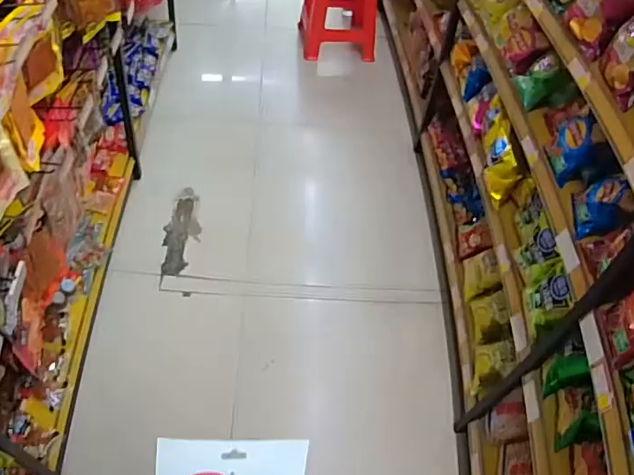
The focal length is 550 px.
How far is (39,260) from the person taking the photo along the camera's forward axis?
116.6 cm

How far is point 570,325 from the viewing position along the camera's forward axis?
1.104 m

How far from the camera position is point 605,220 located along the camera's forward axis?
3.405 feet

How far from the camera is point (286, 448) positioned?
1.646 ft

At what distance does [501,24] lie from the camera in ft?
4.833

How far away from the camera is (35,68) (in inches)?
42.98

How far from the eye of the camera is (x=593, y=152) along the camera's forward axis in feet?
3.760

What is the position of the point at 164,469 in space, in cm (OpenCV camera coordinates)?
(-13.2, 22.1, 46.4)

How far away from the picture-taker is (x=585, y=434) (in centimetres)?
106.2

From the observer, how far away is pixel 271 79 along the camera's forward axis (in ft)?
8.531
